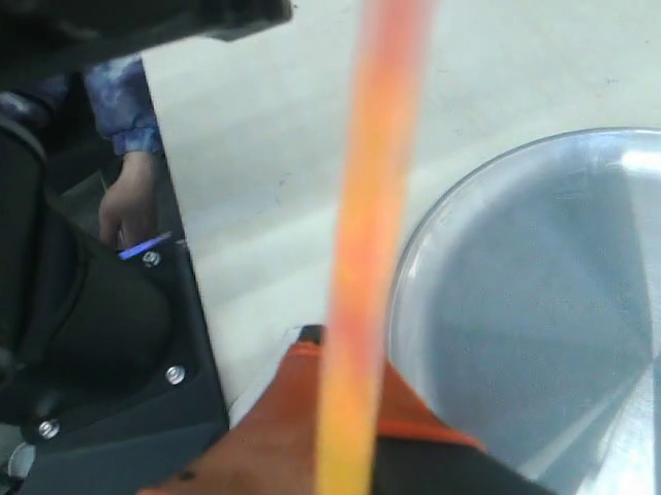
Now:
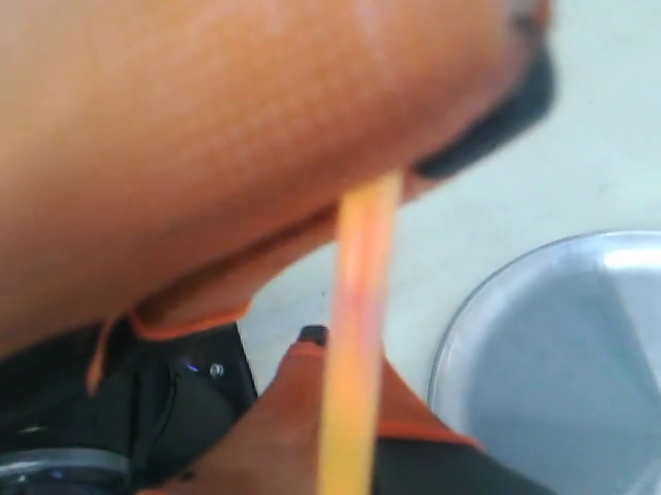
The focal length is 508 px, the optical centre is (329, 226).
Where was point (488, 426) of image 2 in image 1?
[452, 333]
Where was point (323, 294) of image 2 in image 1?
[282, 182]
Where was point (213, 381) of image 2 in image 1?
[144, 270]
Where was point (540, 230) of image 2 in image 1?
[535, 123]
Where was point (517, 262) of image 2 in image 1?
[507, 156]
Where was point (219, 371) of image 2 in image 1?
[154, 260]
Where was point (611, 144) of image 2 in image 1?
[628, 30]
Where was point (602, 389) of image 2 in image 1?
[583, 300]
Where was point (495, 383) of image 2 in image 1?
[465, 288]
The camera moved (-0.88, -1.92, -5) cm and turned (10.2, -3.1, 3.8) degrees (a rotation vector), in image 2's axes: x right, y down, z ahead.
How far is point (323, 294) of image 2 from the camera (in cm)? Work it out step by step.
Match in image 1: (282, 182)
Lens distortion: small
Corrected for the turn = (282, 182) rotated by (-10.2, 3.1, -3.8) degrees = (310, 275)
Shift in y = 275 − 294 = -19 px
Pixels from centre = 275 − 226 = 49 px
Depth = (focal length × move down − pixels from centre × move ahead) ÷ shift = (508 × (-1.92) − 49 × (-5)) ÷ (-19) = (-975.36 − (-245)) ÷ (-19) = -730.36 ÷ (-19) = 38.4 cm
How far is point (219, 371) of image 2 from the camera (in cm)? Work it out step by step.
Match in image 1: (154, 260)
Lens distortion: small
Corrected for the turn = (154, 260) rotated by (-10.2, 3.1, -3.8) degrees = (185, 362)
Shift in x = 185 − 219 = -34 px
Pixels from centre = 185 − 329 = -144 px
Depth = (focal length × move right − pixels from centre × move ahead) ÷ shift = (508 × (-0.88) − (-144) × (-5)) ÷ (-34) = (-447.04 − 720) ÷ (-34) = -1167.04 ÷ (-34) = 34.3 cm
